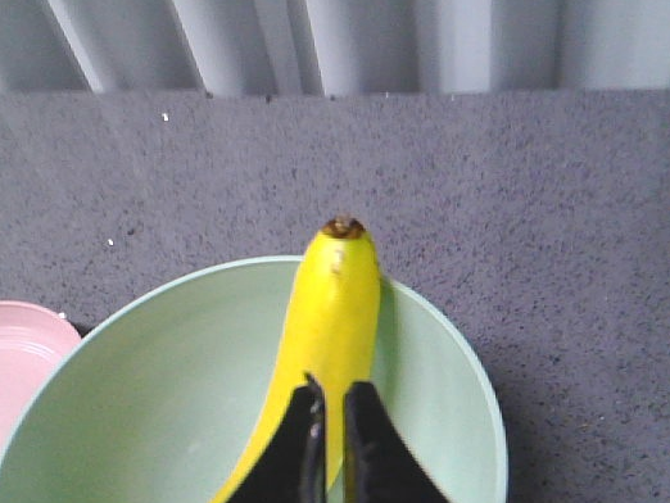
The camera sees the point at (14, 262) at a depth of 0.499 m.
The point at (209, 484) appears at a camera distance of 0.312 m.
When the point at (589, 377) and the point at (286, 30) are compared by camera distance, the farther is the point at (286, 30).
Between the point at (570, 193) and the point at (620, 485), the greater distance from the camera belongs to the point at (570, 193).
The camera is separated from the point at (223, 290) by 0.310 m.
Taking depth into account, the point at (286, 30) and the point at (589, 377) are 0.423 m apart.
